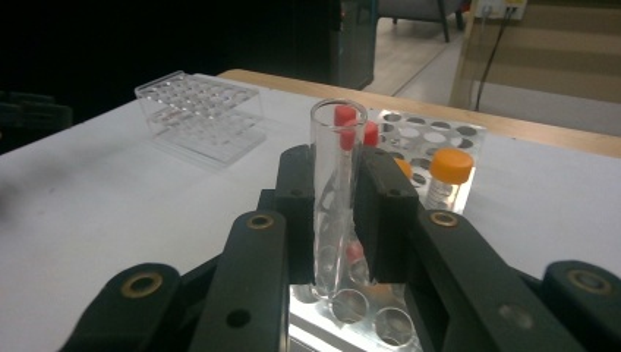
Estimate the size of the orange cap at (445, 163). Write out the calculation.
Actual size ≈ 1.9 cm
Opposite edges: (432, 159), (468, 171)
Apparent size = √((468 - 432)² + (171 - 159)²) = 38 px
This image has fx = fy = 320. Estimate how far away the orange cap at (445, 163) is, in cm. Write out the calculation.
Depth = focal length · actual size / apparent size = 320 · 1.9 / 38 = 16.0 cm
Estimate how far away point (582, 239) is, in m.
0.280
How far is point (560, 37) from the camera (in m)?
1.175
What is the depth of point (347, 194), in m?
0.094
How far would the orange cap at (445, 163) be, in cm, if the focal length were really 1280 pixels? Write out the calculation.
Depth = focal length · actual size / apparent size = 1280 · 1.9 / 38 = 64.0 cm
